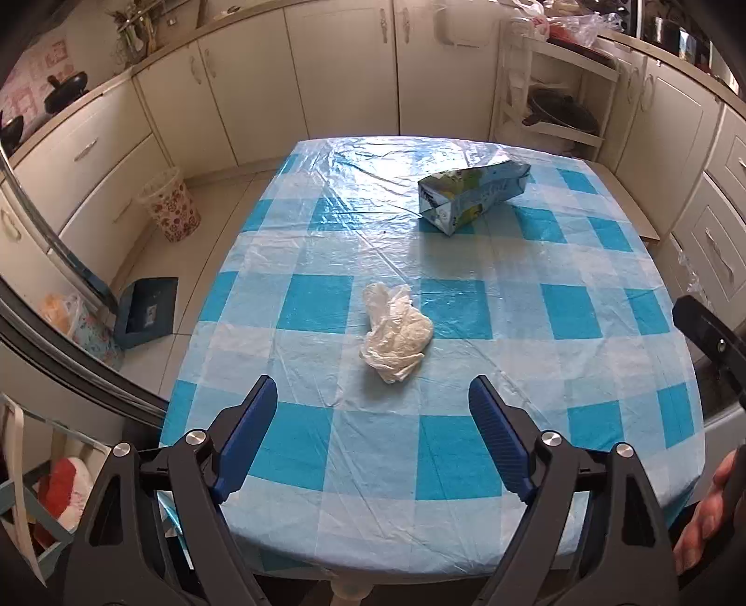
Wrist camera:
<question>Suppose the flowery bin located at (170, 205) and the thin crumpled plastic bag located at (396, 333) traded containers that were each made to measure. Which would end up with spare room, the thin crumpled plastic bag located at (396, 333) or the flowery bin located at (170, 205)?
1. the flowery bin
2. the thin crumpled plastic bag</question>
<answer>2.</answer>
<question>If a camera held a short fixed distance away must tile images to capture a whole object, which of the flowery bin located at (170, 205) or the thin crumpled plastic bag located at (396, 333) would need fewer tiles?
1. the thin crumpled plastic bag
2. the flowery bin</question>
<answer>1.</answer>
